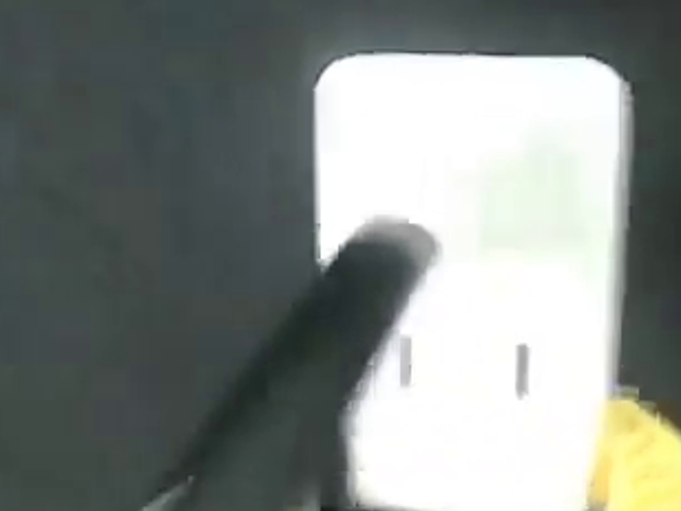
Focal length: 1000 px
point x=29, y=313 or the socket at x=476, y=140 nearer to camera
the socket at x=476, y=140
Which is nearer to us in this shot, point x=589, y=78 or point x=65, y=32?
point x=589, y=78
How far does point x=5, y=335 lie from the point of view of this shot?
about 6.9 in
